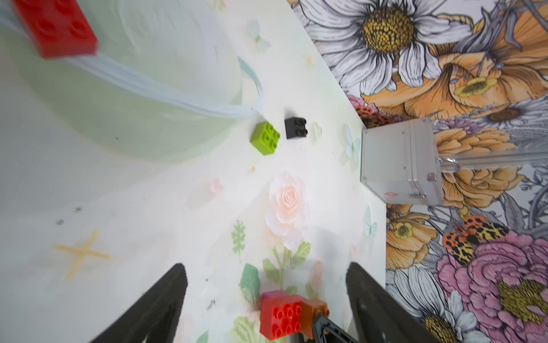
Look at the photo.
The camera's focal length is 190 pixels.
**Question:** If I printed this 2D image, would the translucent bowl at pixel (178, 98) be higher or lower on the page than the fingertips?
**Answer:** Higher.

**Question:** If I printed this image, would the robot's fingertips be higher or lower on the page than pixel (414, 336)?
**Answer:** Higher.

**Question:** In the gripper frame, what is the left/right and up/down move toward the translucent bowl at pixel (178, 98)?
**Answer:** 3.7 in to the left; 2.2 in up.

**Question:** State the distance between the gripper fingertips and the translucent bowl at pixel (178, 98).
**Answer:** About 7.1 in.

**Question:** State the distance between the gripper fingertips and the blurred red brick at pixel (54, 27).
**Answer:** About 7.8 in.

